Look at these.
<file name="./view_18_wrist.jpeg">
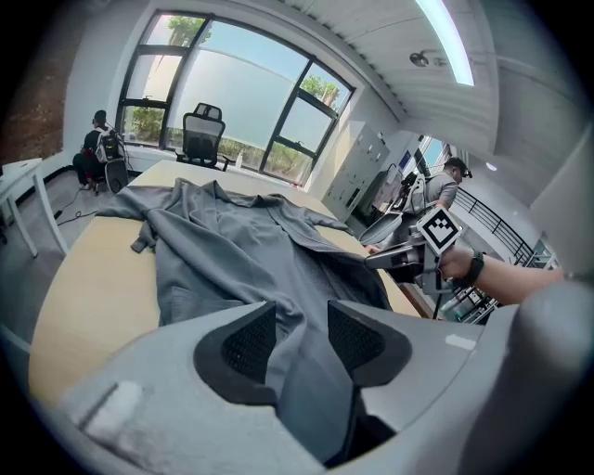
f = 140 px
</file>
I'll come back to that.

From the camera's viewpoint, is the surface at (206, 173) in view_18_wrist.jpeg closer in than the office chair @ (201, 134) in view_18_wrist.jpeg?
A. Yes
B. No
A
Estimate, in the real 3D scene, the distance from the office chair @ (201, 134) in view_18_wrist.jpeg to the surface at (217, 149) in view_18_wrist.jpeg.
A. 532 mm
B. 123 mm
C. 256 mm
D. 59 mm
C
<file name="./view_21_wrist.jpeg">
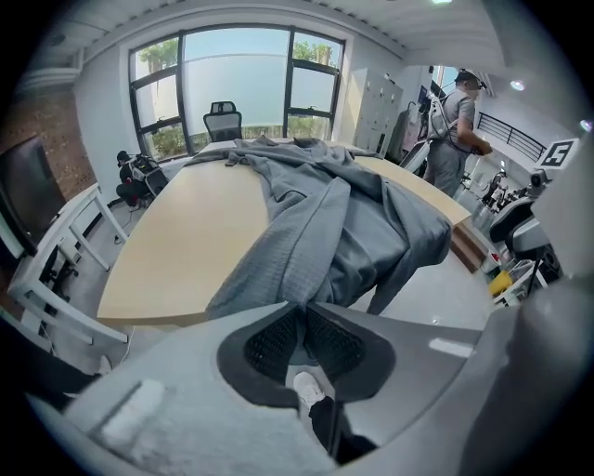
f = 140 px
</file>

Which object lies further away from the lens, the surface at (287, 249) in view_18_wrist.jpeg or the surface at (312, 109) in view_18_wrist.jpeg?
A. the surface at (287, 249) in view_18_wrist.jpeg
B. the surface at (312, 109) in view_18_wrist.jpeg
B
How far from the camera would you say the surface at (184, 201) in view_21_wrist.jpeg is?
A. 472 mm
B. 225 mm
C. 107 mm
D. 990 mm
B
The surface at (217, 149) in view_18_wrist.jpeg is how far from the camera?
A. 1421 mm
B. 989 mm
A
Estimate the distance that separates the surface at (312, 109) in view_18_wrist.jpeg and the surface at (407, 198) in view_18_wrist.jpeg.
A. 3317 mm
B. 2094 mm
B
